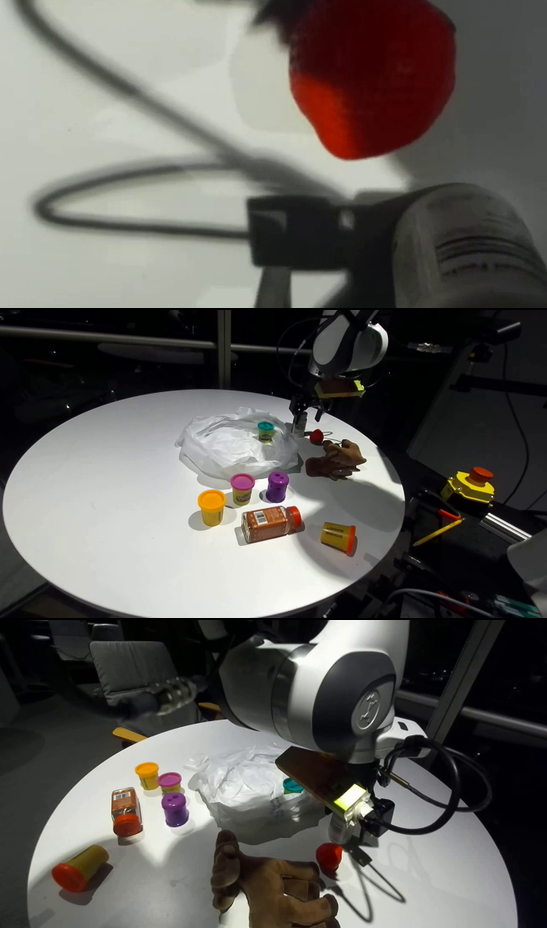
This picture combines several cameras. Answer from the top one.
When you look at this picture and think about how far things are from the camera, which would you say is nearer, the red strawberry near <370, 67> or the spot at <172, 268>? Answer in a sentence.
When the red strawberry near <370, 67> and the spot at <172, 268> are compared by distance to the camera, the closer is the red strawberry near <370, 67>.
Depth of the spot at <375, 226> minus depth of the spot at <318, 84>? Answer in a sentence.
The spot at <375, 226> is more remote from the camera than the spot at <318, 84> by 6.6 centimetres.
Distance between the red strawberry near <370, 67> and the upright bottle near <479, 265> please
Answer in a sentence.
Measured in 3D, the distance from the red strawberry near <370, 67> to the upright bottle near <479, 265> is 6.5 centimetres.
